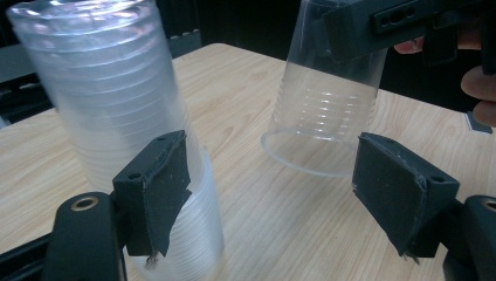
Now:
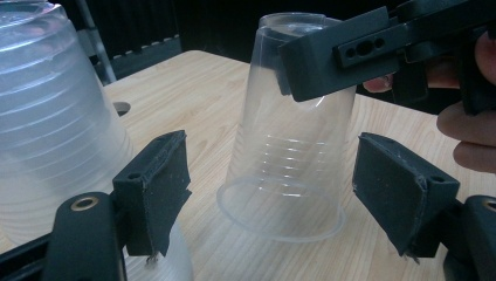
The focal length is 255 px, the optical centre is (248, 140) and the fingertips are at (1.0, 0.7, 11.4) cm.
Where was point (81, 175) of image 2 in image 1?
[150, 135]
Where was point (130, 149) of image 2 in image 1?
[188, 119]
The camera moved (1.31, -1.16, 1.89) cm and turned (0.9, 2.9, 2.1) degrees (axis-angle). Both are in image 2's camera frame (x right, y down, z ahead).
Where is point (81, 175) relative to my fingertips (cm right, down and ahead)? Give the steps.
Match in image 1: (150, 135)
Lens distortion: small
Without the rotation = (150, 135) rotated by (-0.9, -2.9, -2.1) degrees = (135, 143)
Shift in x = 135 - 81 = 54 px
Pixels from centre = 135 - 248 = -113 px
Depth = (focal length * move right - pixels from centre * move ahead) / shift = (255 * 1.31 - (-113) * 1.89) / 54 = (334.05 - (-213.57)) / 54 = 547.62 / 54 = 10.1 cm
Right of the camera = (x - centre x) * depth / focal length = (81 - 248) * 10.1 / 255 = -6.6 cm
Down from the camera = (y - centre y) * depth / focal length = (175 - 140) * 10.1 / 255 = 1.4 cm
Offset = (right, down, depth) - fingertips = (-6.6, 1.4, 10.1) - (1.0, 0.7, 11.4) = (-7.6, 0.7, -1.3) cm
Between the fingers? no
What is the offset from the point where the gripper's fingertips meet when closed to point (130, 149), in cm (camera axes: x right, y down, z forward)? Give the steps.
Match in image 1: (188, 119)
Lens distortion: small
Without the rotation = (188, 119) rotated by (-0.9, -2.9, -2.1) degrees = (174, 125)
Shift in x = 174 - 130 = 44 px
Pixels from centre = 174 - 248 = -74 px
Depth = (focal length * move right - pixels from centre * move ahead) / shift = (255 * 1.31 - (-74) * 1.89) / 44 = (334.05 - (-139.86)) / 44 = 473.91 / 44 = 10.8 cm
Right of the camera = (x - centre x) * depth / focal length = (130 - 248) * 10.8 / 255 = -5.0 cm
Down from the camera = (y - centre y) * depth / focal length = (149 - 140) * 10.8 / 255 = 0.4 cm
Offset = (right, down, depth) - fingertips = (-5.0, 0.4, 10.8) - (1.0, 0.7, 11.4) = (-6.0, -0.3, -0.6) cm
Between the fingers? no
